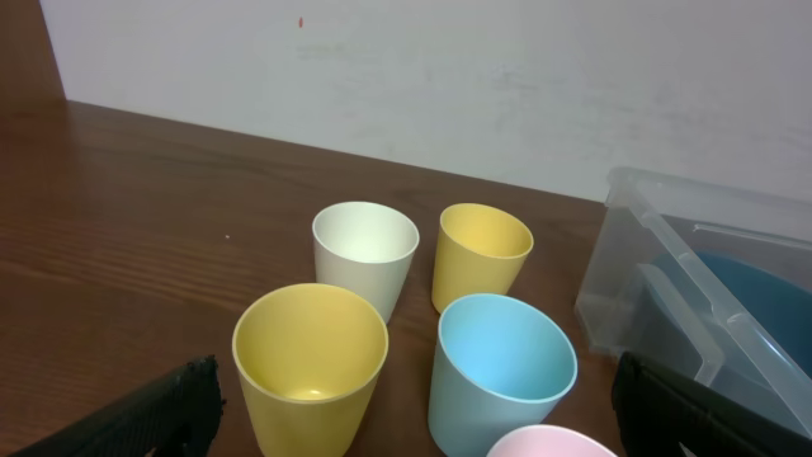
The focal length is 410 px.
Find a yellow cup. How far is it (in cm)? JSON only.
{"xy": [486, 239], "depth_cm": 35.8}
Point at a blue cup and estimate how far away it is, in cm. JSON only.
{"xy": [505, 362], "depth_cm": 27.1}
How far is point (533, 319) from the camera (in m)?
0.25
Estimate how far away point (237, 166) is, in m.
0.52
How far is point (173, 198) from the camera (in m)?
0.44
